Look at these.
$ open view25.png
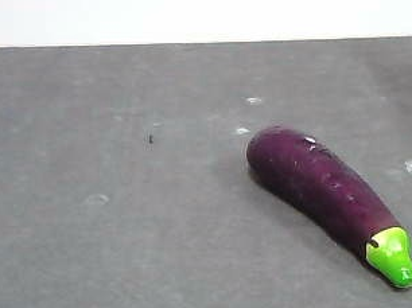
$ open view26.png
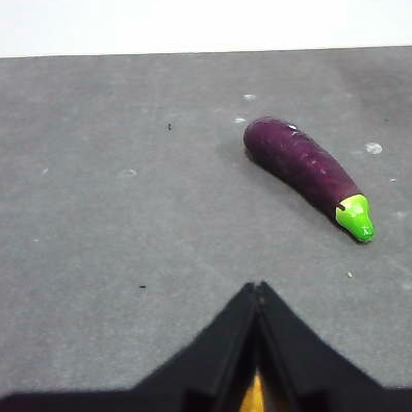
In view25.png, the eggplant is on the right.
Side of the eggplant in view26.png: right.
